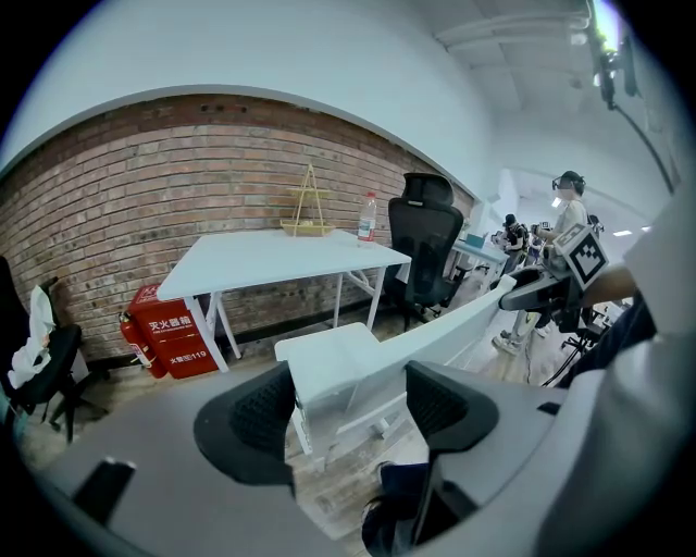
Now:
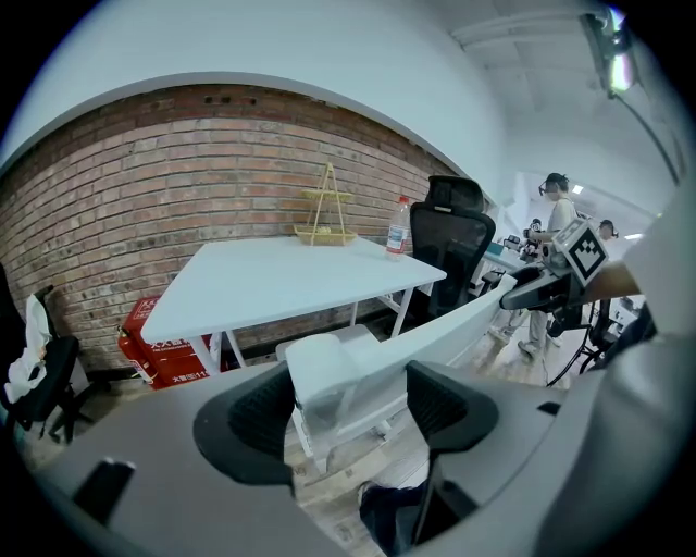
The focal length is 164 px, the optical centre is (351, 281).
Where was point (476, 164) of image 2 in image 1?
[458, 162]
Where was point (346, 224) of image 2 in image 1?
[326, 218]
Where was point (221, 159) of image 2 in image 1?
[216, 161]
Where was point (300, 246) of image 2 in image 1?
[285, 237]
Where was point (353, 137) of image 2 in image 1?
[335, 139]
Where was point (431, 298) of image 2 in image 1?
[407, 285]
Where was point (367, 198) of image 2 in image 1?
[348, 194]
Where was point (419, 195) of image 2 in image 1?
[398, 191]
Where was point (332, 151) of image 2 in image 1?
[315, 153]
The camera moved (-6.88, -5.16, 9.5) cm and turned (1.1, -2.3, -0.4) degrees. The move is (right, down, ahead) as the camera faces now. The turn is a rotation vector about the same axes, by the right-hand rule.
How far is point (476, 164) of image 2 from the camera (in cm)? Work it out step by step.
Match in image 1: (458, 162)
Lens distortion: too large to triangulate
Depth by eye ≈ 121.8 cm
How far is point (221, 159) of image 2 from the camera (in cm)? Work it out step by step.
Match in image 1: (216, 161)
Lens distortion: too large to triangulate
Depth by eye ≈ 47.6 cm
